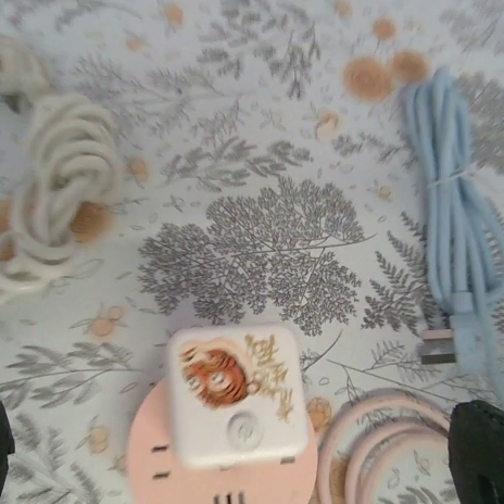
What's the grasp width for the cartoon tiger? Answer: To fit around the cartoon tiger, the fingers should spread 22 mm.
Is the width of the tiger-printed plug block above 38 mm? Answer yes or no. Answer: yes
